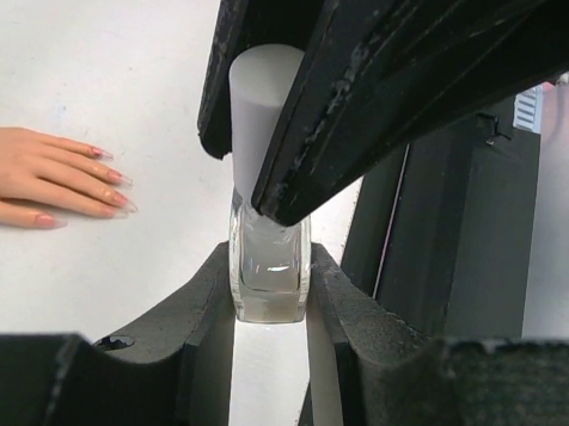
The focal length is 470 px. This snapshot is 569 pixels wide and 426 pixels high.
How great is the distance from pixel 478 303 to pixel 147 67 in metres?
0.394

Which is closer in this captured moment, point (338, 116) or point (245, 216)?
point (338, 116)

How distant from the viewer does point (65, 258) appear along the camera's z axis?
1.314ft

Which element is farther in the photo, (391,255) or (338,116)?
(391,255)

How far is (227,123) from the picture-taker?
3.68 inches

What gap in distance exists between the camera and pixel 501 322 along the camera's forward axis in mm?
411

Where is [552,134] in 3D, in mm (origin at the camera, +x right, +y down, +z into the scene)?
(285, -84, 495)

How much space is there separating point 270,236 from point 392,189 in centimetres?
36.2

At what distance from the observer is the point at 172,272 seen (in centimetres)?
40.6

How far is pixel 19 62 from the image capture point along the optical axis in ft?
1.530

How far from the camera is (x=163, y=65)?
18.94 inches

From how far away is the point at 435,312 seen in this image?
16.15 inches

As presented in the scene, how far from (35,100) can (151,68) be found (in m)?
0.117

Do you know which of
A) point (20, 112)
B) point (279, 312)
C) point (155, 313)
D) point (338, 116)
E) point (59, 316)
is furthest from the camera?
point (20, 112)

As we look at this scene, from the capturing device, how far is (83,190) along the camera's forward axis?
409mm

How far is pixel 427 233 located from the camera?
0.437m

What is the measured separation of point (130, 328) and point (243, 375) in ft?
1.045

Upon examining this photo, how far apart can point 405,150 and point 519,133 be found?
0.407ft

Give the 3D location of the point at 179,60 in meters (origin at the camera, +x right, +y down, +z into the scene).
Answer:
(-0.110, -0.161, 0.486)

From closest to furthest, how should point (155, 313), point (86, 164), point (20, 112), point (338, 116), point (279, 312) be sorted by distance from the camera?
1. point (338, 116)
2. point (155, 313)
3. point (279, 312)
4. point (86, 164)
5. point (20, 112)

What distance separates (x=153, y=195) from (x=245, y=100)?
0.369 m

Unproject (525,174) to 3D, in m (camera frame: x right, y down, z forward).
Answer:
(0.240, -0.038, 0.467)

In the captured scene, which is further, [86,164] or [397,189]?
[397,189]
